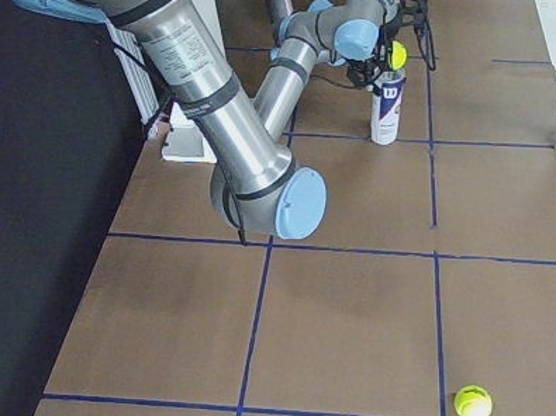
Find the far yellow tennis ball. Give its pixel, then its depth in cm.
(473, 404), 97.1 cm
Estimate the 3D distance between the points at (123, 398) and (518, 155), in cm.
116.1
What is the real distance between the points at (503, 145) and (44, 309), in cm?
125.2
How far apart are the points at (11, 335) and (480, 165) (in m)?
1.190
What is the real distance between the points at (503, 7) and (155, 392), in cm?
173.5
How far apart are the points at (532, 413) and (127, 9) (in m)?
0.957
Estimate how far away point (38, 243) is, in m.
1.135
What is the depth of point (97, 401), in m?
1.034
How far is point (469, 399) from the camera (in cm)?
97.4
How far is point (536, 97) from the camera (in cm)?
158.3
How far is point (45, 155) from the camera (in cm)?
113.0
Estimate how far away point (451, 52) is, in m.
1.713
